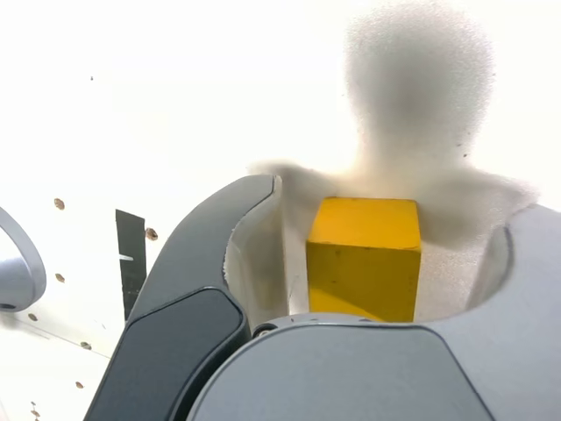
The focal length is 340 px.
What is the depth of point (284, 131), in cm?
15.0
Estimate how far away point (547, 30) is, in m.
0.110
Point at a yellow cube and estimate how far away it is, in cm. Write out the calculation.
Location: (365, 253)
Endpoints: (306, 257), (420, 261)
Size in the image = √((420 - 306)² + (261 - 257)²) = 114 px
Physical size ≈ 3.9 cm
Depth = focal length · physical size / size in the image = 340 · 3.9 / 114 = 11.6 cm
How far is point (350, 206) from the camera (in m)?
0.148
